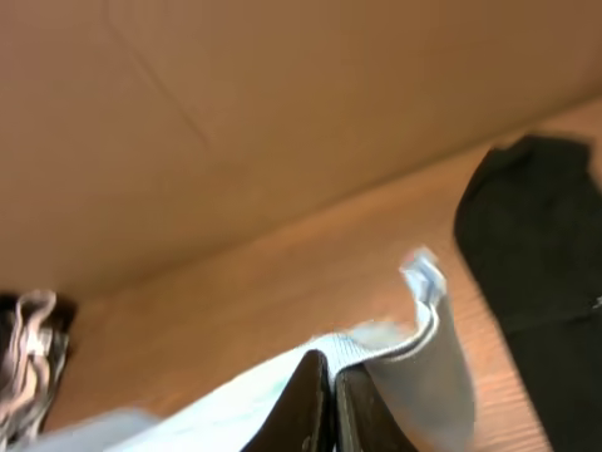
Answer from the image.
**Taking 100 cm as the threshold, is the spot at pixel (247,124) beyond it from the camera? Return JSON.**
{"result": false}

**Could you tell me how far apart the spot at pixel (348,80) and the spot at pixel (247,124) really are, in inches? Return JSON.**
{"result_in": 6.1}

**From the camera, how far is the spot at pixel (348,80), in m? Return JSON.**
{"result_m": 0.558}

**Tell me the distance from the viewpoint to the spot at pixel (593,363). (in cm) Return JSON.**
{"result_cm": 45.9}

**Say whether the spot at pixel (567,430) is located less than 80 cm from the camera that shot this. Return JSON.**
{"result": true}

